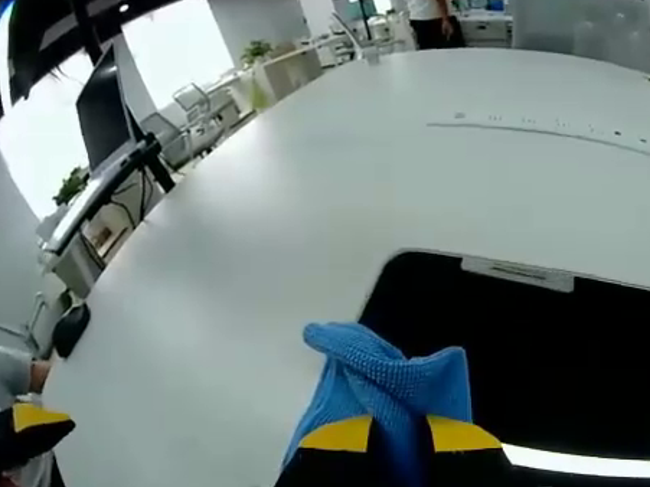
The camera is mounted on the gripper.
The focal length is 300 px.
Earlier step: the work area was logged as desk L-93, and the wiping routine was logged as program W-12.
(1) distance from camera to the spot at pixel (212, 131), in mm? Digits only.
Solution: 2799
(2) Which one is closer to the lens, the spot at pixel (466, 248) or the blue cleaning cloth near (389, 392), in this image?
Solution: blue cleaning cloth near (389, 392)
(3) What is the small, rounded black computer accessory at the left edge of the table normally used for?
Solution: It is a mouse, used to move the pointer and click on things on a computer.
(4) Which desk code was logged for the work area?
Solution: L-93
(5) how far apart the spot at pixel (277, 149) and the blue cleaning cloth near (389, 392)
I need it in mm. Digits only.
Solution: 401
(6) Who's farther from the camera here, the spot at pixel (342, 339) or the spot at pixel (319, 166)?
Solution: spot at pixel (319, 166)
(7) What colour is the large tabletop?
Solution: White
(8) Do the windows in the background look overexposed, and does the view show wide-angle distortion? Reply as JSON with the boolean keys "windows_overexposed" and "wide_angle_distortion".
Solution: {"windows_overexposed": true, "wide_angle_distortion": true}
